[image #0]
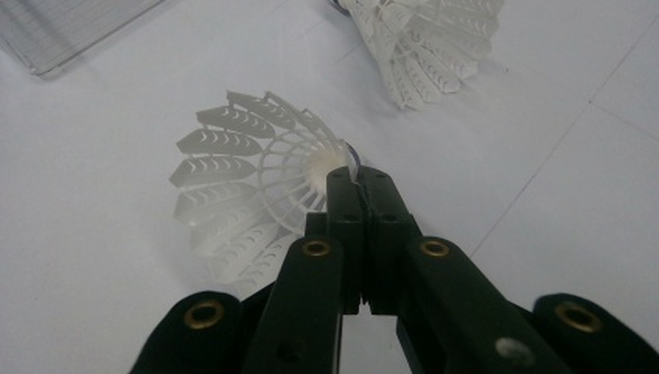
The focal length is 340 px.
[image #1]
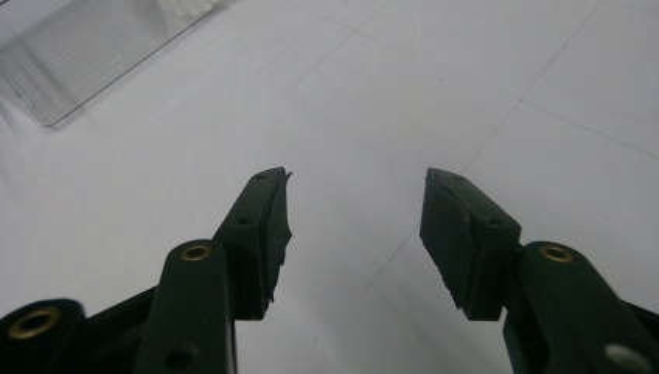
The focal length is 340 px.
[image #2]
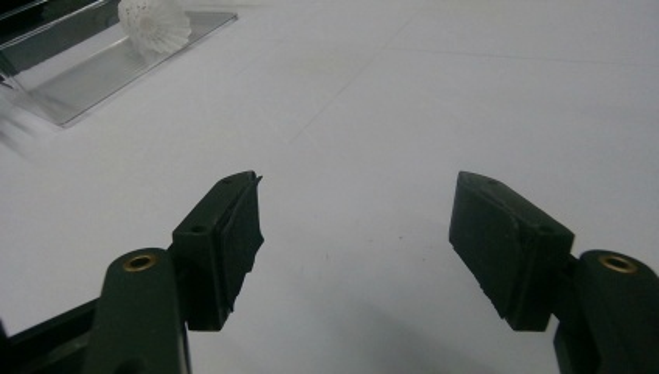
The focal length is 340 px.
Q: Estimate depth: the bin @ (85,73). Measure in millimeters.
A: 407
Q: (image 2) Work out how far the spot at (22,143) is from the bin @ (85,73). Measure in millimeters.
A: 133
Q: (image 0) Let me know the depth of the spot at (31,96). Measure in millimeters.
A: 193
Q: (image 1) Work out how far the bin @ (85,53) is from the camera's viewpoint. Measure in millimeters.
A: 280
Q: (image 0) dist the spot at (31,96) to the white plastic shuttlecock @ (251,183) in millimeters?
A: 152
